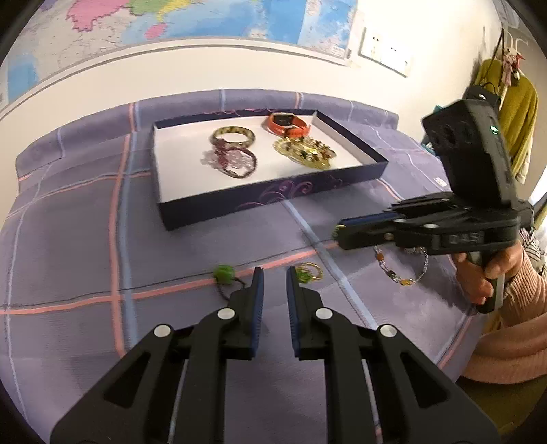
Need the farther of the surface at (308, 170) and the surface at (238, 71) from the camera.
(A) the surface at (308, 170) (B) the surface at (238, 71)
(B) the surface at (238, 71)
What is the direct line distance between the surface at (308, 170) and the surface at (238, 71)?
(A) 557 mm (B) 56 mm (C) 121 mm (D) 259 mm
(D) 259 mm
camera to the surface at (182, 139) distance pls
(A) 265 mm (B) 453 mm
(A) 265 mm
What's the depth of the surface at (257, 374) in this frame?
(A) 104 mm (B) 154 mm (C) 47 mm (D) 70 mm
(A) 104 mm
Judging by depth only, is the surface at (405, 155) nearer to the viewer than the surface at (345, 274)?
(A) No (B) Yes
(A) No
